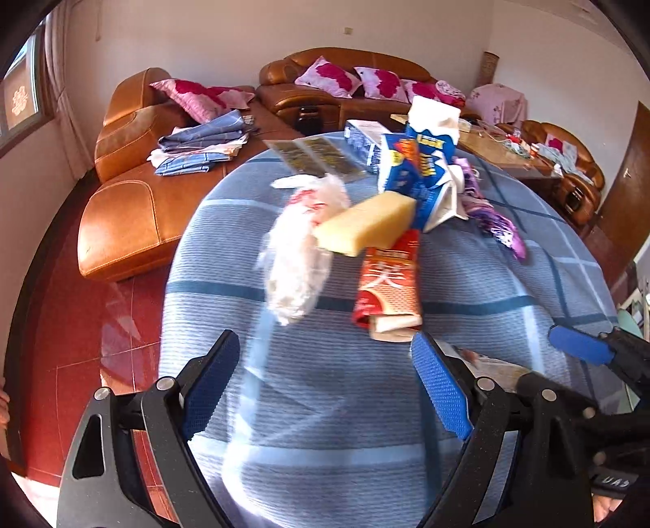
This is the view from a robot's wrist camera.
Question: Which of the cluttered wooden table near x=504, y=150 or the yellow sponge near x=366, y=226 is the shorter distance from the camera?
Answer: the yellow sponge

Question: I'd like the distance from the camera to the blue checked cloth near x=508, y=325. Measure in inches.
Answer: 6.3 inches

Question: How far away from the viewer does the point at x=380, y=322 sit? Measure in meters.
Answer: 0.151 meters

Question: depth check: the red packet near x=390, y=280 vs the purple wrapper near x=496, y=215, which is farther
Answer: the purple wrapper

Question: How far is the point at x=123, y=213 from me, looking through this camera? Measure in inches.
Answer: 24.6 inches

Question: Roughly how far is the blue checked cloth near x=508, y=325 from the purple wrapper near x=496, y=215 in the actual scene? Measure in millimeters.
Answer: 130 millimeters

